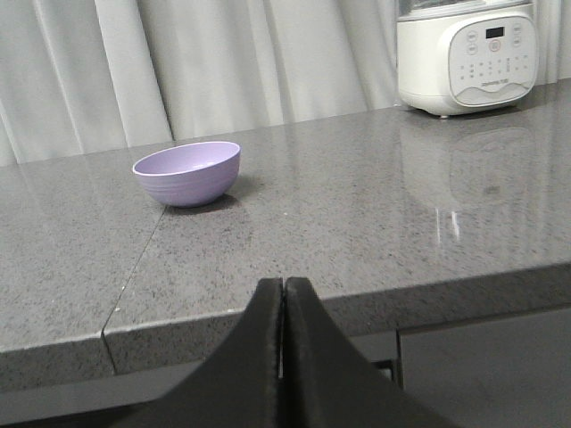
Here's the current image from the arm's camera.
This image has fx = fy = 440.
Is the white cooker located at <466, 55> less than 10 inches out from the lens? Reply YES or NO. NO.
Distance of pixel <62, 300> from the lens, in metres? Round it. Looks like 0.39 metres.
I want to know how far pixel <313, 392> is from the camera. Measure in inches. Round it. Maybe 3 inches.
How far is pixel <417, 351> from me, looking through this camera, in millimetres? The camera is 372 millimetres from pixel <417, 351>.
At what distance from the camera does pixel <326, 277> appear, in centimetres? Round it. Its depth is about 36 centimetres.
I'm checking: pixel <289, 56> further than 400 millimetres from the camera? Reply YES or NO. YES.
